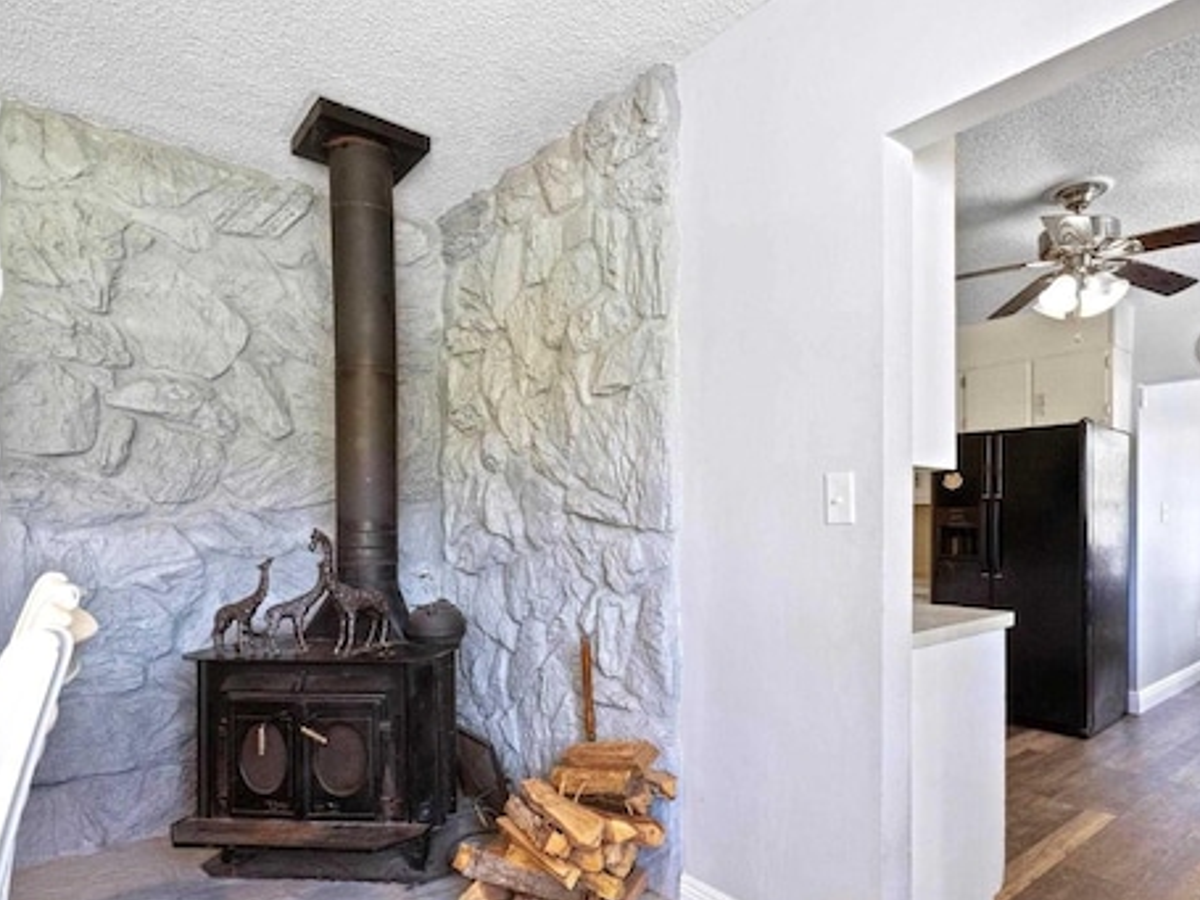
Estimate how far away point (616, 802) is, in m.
2.08
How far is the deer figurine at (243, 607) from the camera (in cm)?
229.5
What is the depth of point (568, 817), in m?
1.94
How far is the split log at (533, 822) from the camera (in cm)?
198.9
